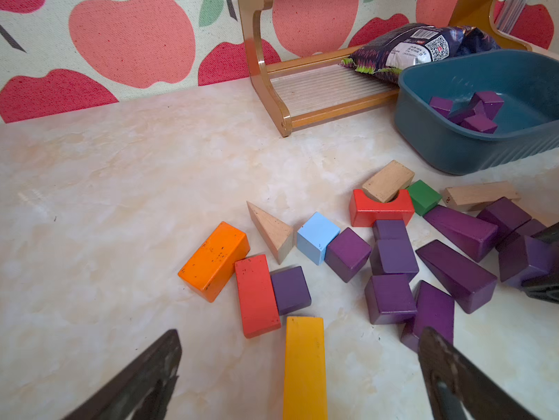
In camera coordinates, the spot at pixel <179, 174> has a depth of 317 mm.
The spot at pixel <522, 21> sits 529 mm from the camera.
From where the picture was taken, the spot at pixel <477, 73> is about 329 mm away.
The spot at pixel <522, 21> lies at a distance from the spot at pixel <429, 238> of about 708 mm.
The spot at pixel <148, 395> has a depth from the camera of 84 mm.
